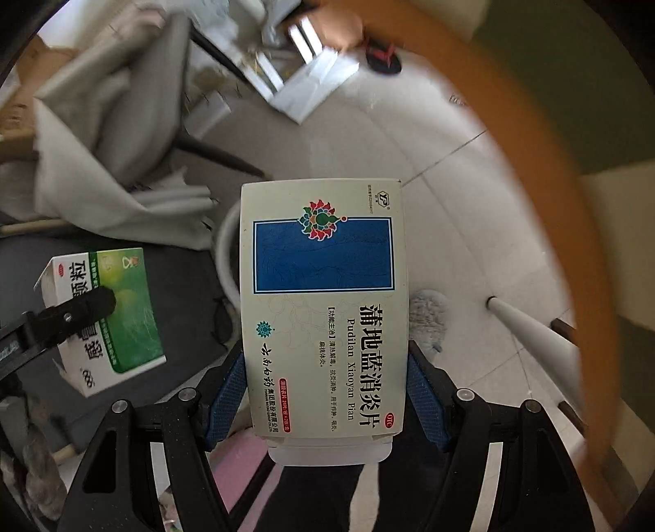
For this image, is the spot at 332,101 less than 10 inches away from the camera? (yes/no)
No
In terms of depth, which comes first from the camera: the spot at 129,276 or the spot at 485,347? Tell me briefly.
The nearer one is the spot at 129,276.
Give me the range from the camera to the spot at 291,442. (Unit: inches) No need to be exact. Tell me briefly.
Roughly 5 inches from the viewpoint.
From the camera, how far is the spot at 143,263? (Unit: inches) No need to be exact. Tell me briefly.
About 18 inches.
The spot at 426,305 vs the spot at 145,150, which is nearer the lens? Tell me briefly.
The spot at 145,150, by the look of it.
